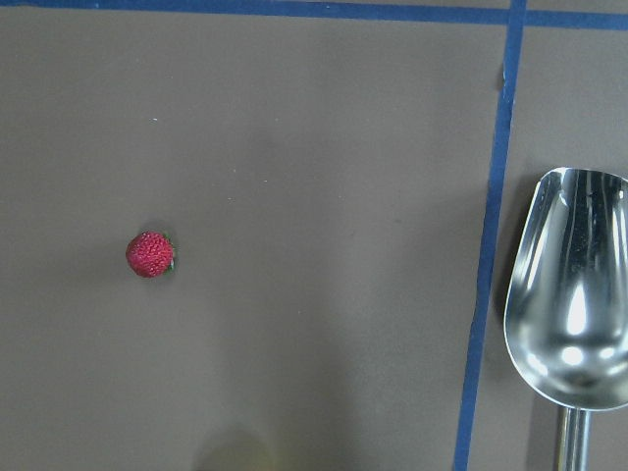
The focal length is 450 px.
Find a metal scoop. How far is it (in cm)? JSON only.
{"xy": [565, 321], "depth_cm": 28.9}
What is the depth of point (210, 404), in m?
0.343
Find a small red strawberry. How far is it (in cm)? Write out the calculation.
Pixel: (149, 250)
Edges: (130, 264), (171, 243)
Apparent span = sqrt((171 - 130)^2 + (264 - 243)^2) = 46 px
Actual span ≈ 3.0 cm
Depth = focal length * actual span / apparent span = 450 * 3.0 / 46 = 29.3 cm
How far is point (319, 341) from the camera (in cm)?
32.8
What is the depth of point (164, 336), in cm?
34.1
